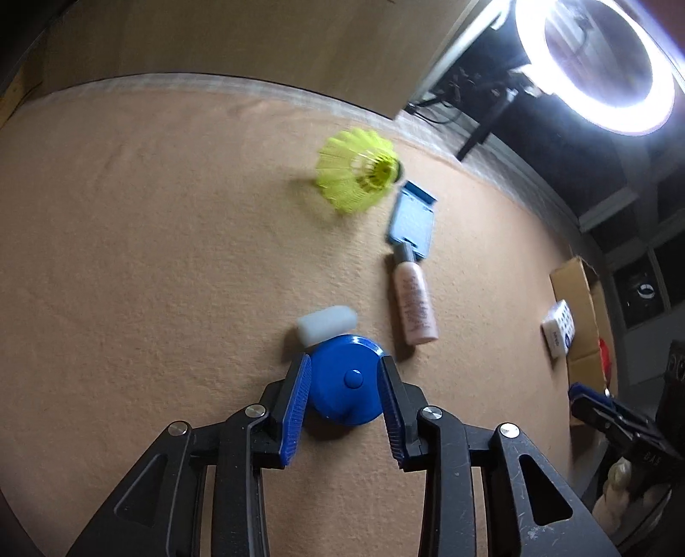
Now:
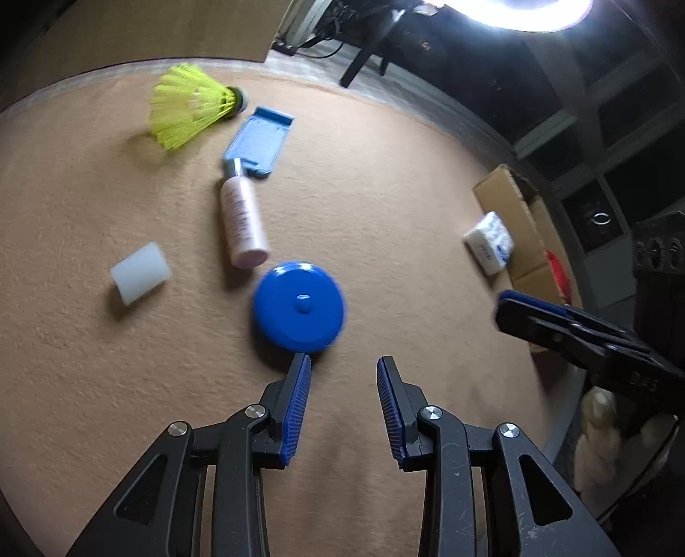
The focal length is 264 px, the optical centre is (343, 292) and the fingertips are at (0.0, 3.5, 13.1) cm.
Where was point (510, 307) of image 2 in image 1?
[582, 401]
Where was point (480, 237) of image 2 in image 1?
[555, 326]
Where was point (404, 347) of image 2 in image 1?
[495, 416]
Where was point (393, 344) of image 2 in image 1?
[489, 413]
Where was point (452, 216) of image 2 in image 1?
[535, 303]
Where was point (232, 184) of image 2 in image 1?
[409, 270]
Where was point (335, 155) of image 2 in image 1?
[462, 241]
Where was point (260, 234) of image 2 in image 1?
[434, 323]
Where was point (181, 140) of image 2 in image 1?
[352, 204]
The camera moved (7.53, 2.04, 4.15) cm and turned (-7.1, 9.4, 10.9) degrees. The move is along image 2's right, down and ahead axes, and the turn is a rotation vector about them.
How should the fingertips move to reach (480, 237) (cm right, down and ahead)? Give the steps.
Same point in image 1: (555, 326)
Lens distortion: too large to triangulate
Estimated depth ≈ 24.9 cm
Right of the camera ≈ 14.6 cm
Down from the camera ≈ -5.8 cm
From the fingertips = (right, down, depth) - fingertips = (14.6, -5.8, 24.9) - (0.0, 3.5, 13.1) = (14.6, -9.3, 11.8) cm
Is that point where the fingertips would close? no
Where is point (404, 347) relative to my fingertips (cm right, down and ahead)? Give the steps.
Same point in image 1: (495, 416)
Lens distortion: too large to triangulate
Estimated depth ≈ 17.7 cm
Right of the camera ≈ 4.3 cm
Down from the camera ≈ 3.8 cm
From the fingertips = (right, down, depth) - fingertips = (4.3, 3.8, 17.7) - (0.0, 3.5, 13.1) = (4.3, 0.3, 4.6) cm
Is that point where the fingertips would close? no
